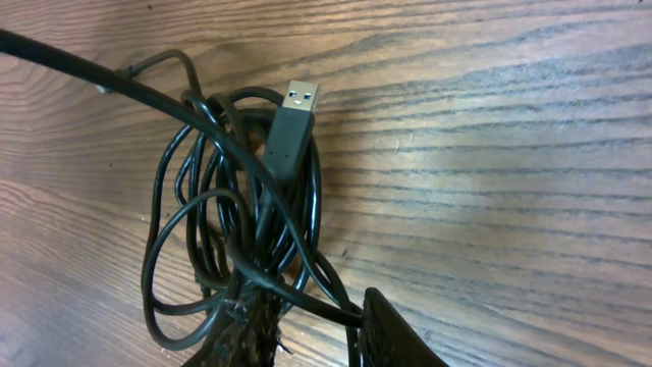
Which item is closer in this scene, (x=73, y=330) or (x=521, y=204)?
(x=521, y=204)

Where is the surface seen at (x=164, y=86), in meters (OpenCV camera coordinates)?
(-0.110, -0.067, 0.229)

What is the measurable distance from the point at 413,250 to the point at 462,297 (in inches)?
1.14

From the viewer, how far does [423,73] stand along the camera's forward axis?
15.3 centimetres

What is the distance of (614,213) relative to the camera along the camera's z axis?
12.3 cm

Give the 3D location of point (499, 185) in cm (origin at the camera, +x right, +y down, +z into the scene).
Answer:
(7.5, 0.1, 14.0)

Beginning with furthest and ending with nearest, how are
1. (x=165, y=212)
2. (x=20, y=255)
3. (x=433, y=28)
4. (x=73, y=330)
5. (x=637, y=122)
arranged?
1. (x=20, y=255)
2. (x=73, y=330)
3. (x=165, y=212)
4. (x=433, y=28)
5. (x=637, y=122)

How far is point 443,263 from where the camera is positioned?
0.151 meters

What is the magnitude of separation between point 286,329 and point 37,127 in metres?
0.305

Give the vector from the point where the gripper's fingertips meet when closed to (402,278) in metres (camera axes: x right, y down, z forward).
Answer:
(0.039, 0.012, 0.064)

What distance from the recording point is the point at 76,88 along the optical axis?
0.276 metres

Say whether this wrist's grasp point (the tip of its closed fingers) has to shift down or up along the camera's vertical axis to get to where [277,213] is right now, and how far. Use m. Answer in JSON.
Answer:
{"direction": "up", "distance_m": 0.023}

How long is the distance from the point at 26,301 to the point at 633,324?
45.6cm

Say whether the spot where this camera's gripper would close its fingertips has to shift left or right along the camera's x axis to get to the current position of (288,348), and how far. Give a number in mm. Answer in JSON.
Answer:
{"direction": "left", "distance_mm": 19}

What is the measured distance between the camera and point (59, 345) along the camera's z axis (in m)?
0.296

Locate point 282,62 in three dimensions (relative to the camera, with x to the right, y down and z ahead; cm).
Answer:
(-2.3, -6.7, 18.6)

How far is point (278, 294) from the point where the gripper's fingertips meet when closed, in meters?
0.013

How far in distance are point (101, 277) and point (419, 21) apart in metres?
0.295

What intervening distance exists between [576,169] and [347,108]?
0.101 meters

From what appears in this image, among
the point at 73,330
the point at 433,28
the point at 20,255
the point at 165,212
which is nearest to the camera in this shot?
the point at 433,28

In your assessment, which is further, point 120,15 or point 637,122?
point 120,15

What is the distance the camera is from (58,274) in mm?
295

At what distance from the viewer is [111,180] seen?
25.8 cm

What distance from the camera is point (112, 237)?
259mm

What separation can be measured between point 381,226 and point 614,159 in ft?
0.313

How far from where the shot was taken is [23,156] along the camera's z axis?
31.8 centimetres

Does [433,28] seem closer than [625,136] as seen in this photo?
No
